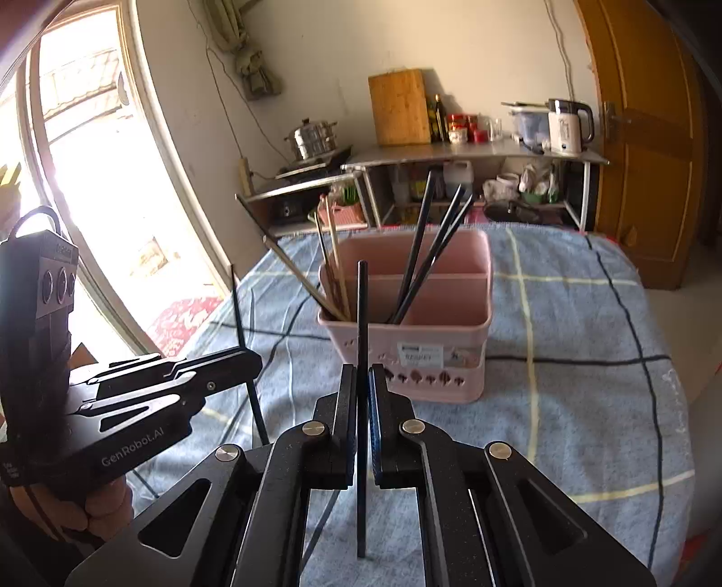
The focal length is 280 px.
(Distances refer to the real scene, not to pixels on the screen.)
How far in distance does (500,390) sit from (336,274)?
0.20 metres

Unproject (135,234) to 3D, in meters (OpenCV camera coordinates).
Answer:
(-3.045, -0.940, 2.772)

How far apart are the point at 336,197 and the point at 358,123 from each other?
1.783 feet

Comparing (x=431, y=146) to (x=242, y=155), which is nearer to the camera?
(x=431, y=146)

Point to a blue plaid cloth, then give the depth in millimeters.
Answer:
(587, 343), 245 millimeters

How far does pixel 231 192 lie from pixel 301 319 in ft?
4.24

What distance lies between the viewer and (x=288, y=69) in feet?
4.04

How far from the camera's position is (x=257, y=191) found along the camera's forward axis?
1.45 m

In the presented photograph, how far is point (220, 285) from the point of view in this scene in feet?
5.07

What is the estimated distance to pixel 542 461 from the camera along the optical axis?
17.8cm

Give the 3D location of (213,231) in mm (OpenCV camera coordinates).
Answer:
(-778, -384, 1304)

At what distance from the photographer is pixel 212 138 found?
3.769ft

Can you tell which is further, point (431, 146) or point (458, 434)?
point (431, 146)

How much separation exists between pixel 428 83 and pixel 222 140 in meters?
1.16

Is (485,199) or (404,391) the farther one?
(485,199)

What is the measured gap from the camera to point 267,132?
1470mm

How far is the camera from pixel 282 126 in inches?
59.40

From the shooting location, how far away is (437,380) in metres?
0.25
